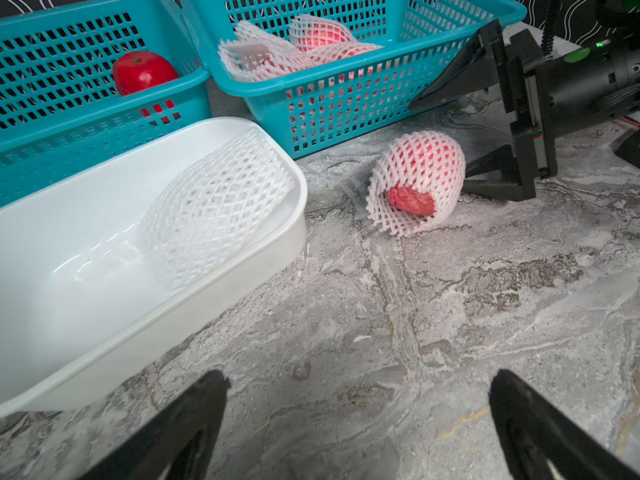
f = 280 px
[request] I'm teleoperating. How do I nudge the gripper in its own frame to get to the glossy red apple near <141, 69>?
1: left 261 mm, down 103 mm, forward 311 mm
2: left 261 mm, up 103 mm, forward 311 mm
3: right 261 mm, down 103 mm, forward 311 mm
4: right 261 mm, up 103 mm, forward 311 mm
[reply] 2: left 261 mm, up 103 mm, forward 311 mm
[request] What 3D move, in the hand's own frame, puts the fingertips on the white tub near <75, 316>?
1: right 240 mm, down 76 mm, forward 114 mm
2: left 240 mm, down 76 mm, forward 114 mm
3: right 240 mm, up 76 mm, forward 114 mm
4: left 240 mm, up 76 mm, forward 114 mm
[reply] 2: left 240 mm, down 76 mm, forward 114 mm
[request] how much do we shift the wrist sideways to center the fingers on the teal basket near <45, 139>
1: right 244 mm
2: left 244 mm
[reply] 2: left 244 mm
